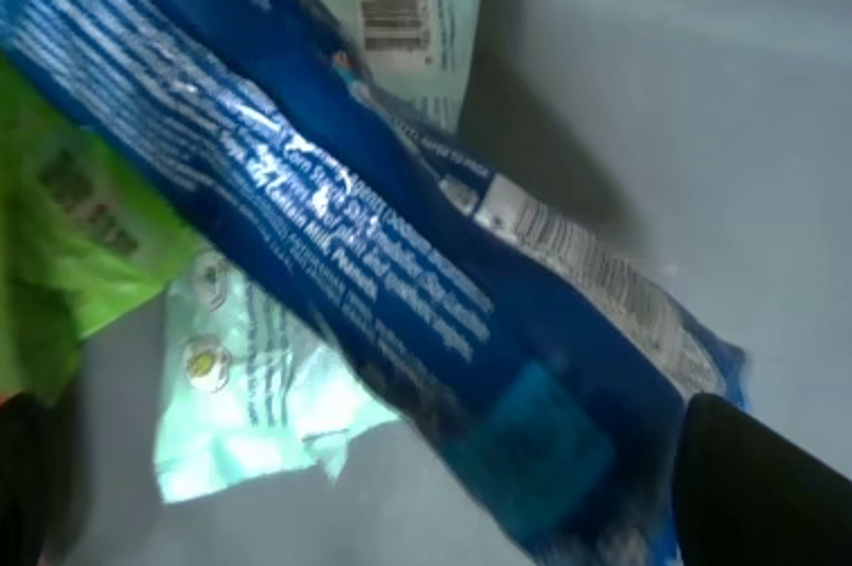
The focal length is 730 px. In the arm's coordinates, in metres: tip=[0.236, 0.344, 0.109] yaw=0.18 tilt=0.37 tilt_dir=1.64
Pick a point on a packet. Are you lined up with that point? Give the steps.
Packet: pixel (511, 335)
Spot straight below the gripper: (336, 283)
Gap right in the picture ≈ 0.020 m
Gap up in the picture ≈ 0.015 m (as if seen from straight overhead; perspective puts the point's pixel below the landing spot)
Picture right, in the arm's axes = (cos(yaw), sin(yaw)) = (cos(0.18), sin(0.18)) = (0.984, 0.179)
Picture up, in the arm's axes = (-sin(yaw), cos(yaw)) = (-0.179, 0.984)
Move = gap right × picture right + gap up × picture up = 0.020 × (0.984, 0.179) + 0.015 × (-0.179, 0.984) = (0.017, 0.018) m
New position = tip + move = (0.236, 0.344) + (0.017, 0.018) = (0.253, 0.362) m
Distance to move = √(0.017² + 0.018²) = 0.025 m
Lined up (within 0.02 m)? 0.025 ≥ 0.02, so no
